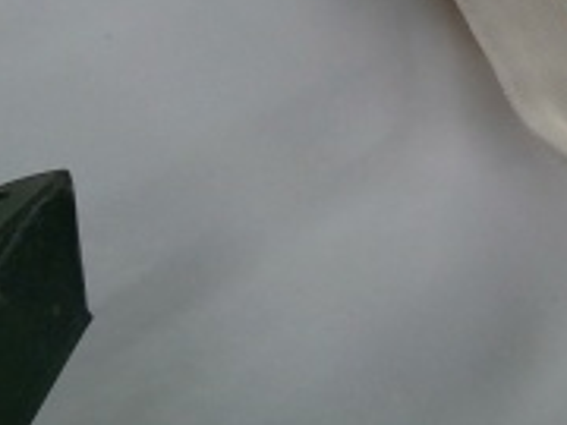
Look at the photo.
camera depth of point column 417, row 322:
0.160 metres
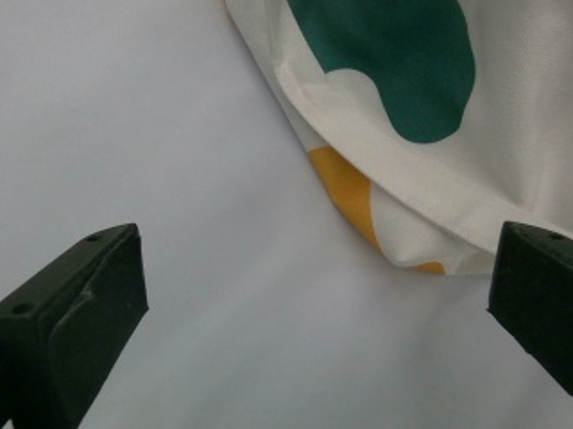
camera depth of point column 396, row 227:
0.165 metres
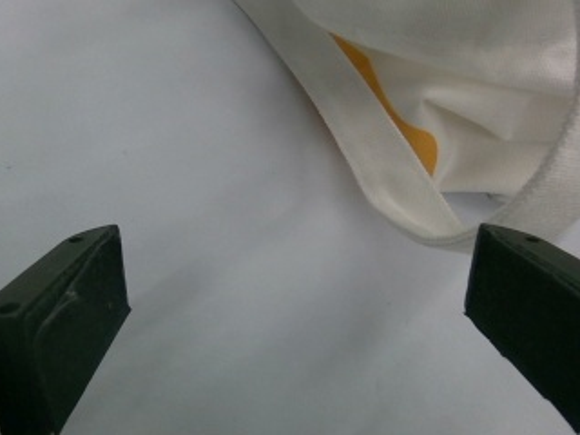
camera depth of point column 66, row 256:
0.071 metres
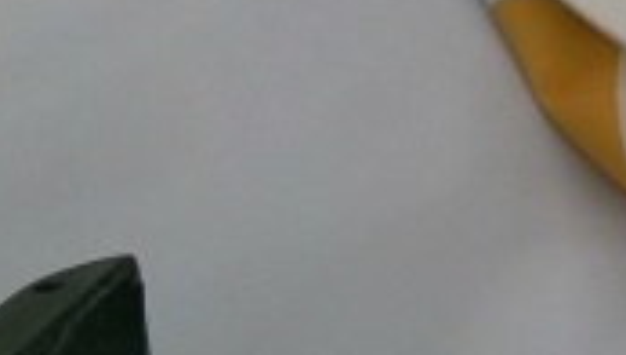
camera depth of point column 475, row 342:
0.177 metres
